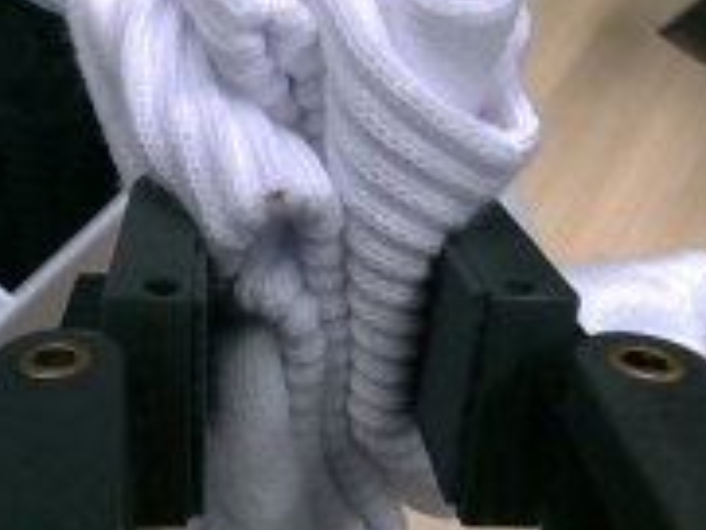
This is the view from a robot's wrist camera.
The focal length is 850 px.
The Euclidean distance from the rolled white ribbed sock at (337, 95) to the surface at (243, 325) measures 2.8 cm.
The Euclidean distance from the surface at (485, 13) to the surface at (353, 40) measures 1.4 cm.
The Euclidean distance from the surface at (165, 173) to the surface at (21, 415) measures 3.7 cm.
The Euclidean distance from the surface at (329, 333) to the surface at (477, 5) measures 3.9 cm.
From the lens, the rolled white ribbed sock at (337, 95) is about 8.8 cm away.
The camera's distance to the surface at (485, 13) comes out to 8.7 cm.
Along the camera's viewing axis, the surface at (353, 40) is 8.4 cm out.
